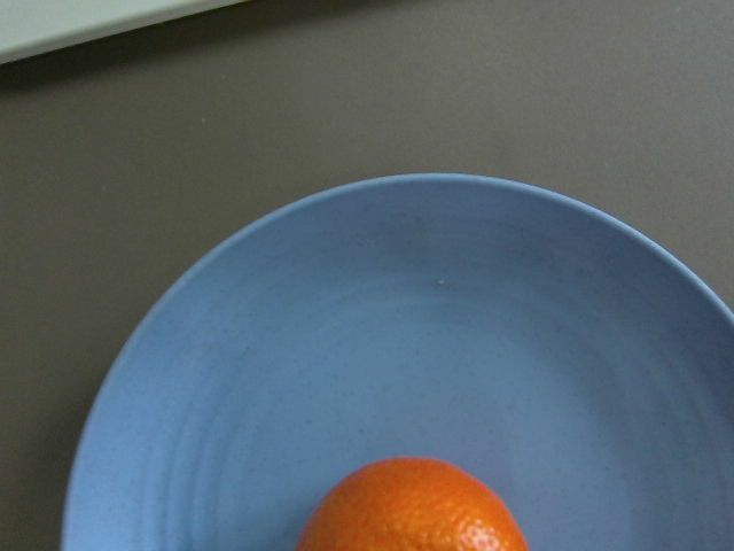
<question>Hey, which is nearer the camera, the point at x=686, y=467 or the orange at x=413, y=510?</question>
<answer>orange at x=413, y=510</answer>
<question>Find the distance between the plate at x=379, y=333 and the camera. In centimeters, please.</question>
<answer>19.0</answer>
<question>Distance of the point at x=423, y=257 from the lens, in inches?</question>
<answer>7.3</answer>
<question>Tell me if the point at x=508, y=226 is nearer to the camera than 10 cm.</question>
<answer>No</answer>
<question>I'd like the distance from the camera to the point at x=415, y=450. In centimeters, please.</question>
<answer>18.5</answer>
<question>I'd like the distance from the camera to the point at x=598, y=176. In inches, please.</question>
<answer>7.8</answer>
